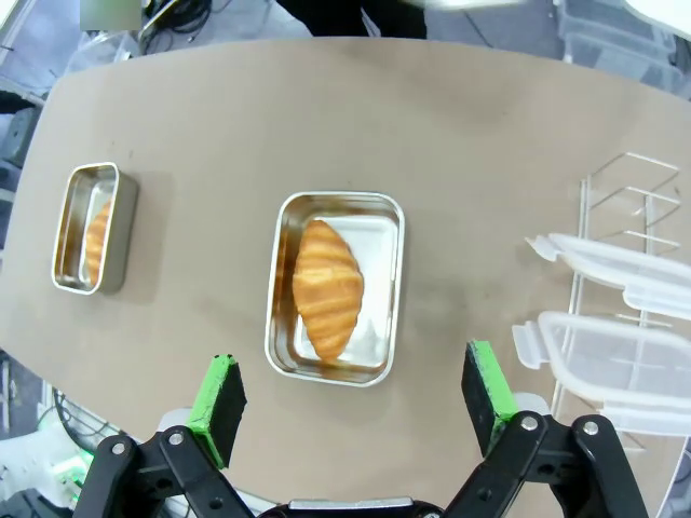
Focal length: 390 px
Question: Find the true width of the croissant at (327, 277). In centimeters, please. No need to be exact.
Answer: 7 cm

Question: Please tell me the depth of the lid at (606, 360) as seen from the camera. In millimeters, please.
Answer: 346 mm

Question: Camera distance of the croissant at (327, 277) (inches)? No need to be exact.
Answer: 15 in

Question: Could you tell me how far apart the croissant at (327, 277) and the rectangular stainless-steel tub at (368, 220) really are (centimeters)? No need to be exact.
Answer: 9 cm

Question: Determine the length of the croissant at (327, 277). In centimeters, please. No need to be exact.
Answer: 14 cm

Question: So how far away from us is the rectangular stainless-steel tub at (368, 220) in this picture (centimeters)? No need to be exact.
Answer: 43 cm

